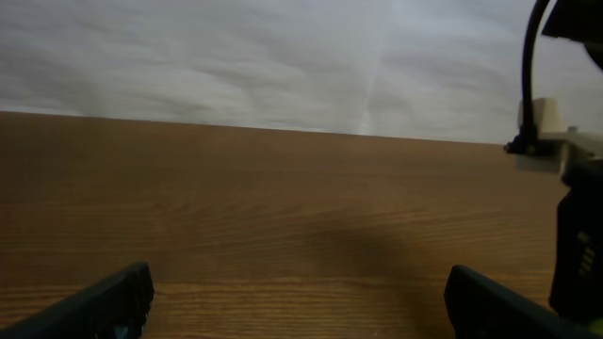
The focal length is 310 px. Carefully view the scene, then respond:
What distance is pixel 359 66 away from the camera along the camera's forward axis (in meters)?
0.59

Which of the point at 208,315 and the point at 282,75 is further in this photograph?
the point at 282,75

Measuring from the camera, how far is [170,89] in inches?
22.46

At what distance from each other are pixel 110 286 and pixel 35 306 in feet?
0.85

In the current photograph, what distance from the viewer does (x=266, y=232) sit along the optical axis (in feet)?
1.22

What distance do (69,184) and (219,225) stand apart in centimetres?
21.2

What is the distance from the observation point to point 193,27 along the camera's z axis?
1.709ft

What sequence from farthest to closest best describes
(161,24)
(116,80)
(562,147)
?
(116,80)
(161,24)
(562,147)

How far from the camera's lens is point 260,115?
2.041ft

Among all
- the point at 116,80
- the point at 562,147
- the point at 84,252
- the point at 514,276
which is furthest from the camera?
the point at 116,80

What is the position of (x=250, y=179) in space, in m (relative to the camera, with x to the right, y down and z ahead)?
(-0.069, 0.014, 0.462)

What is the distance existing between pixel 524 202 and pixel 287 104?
1.501 feet

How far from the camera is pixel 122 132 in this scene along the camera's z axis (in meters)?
0.54

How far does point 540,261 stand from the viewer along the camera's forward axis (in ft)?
1.27

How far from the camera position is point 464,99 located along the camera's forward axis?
0.66 metres

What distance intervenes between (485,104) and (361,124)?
284mm

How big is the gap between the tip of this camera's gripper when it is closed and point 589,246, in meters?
0.18

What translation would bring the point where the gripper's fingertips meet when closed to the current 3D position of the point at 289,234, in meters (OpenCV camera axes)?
(-0.008, 0.043, 0.274)

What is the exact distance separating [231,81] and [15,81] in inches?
14.55

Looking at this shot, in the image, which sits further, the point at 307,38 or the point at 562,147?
the point at 307,38

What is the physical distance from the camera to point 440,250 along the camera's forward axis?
1.256 ft

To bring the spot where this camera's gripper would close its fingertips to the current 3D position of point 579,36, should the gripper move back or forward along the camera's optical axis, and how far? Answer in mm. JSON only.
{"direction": "forward", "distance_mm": 52}

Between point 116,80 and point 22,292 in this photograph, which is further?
point 116,80

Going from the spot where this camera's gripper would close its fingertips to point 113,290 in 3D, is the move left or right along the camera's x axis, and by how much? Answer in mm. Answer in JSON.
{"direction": "left", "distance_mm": 49}

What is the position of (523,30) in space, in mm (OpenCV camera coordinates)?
(447, -275, 594)

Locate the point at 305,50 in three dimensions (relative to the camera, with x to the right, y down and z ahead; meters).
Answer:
(0.018, -0.223, 0.565)

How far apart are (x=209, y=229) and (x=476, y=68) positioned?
61.1 cm
